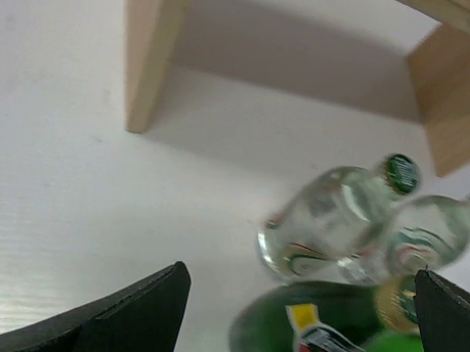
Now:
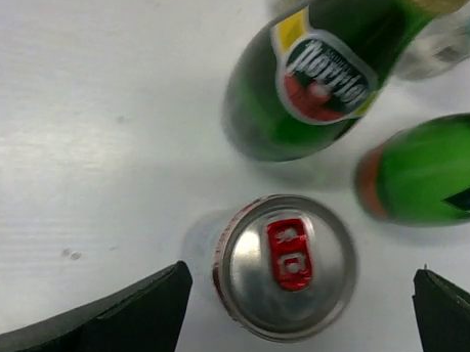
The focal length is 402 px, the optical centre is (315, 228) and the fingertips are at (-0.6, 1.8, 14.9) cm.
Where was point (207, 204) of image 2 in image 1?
out of view
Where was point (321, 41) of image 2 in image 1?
[328, 330]
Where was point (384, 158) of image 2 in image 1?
out of view
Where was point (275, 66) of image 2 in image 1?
[292, 335]
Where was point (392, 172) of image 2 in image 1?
out of view
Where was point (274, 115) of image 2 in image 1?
out of view
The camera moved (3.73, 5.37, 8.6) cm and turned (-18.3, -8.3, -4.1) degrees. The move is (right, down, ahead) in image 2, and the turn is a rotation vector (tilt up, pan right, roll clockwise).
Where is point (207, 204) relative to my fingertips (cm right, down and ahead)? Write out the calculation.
Same point in image 1: out of view, so can't triangulate
Estimated depth ≈ 25.7 cm
Right of the camera = (x − centre x) × depth ÷ focal length = (207 − 315) × 25.7 ÷ 402 = -6.9 cm
Down from the camera = (y − centre y) × depth ÷ focal length = (204 − 228) × 25.7 ÷ 402 = -1.5 cm
Offset = (right, down, depth) − fingertips = (-6.9, -1.5, 25.7) − (-0.6, 1.8, 14.9) = (-6.3, -3.3, 10.8) cm
Between the fingers? no
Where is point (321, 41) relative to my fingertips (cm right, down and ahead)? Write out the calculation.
Same point in image 1: (328, 330)
Lens distortion: small
With the camera's turn undone = (328, 330) rotated by (18.3, 8.3, 4.1) degrees = (384, 203)
Parallax in y = 203 − 41 = 162 px
Pixels from centre = 203 − 228 = -25 px
Depth = (focal length × move down − pixels from centre × move ahead) ÷ parallax = (402 × 5.37 − (-25) × 8.6) ÷ 162 = (2158.74 − (-215)) ÷ 162 = 2373.74 ÷ 162 = 14.7 cm
Right of the camera = (x − centre x) × depth ÷ focal length = (321 − 315) × 14.7 ÷ 402 = 0.2 cm
Down from the camera = (y − centre y) × depth ÷ focal length = (41 − 228) × 14.7 ÷ 402 = -6.8 cm
Offset = (right, down, depth) − fingertips = (0.2, -6.8, 14.7) − (-0.6, 1.8, 14.9) = (0.8, -8.6, -0.2) cm
Between the fingers? no
